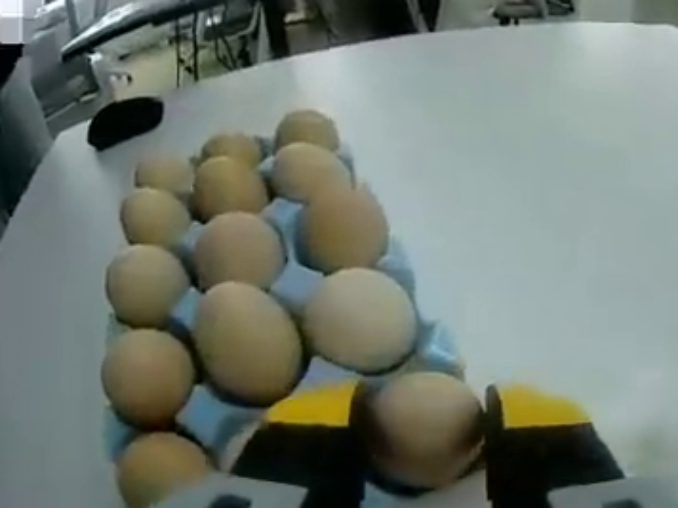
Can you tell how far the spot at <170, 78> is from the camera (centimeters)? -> Around 266 cm.
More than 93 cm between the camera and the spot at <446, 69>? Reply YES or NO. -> NO.
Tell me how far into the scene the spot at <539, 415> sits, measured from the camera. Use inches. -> 3 in or so.
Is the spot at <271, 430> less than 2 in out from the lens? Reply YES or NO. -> NO.
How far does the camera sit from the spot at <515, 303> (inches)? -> Somewhere near 7 in.
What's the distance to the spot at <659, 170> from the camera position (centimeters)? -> Somewhere near 23 cm.
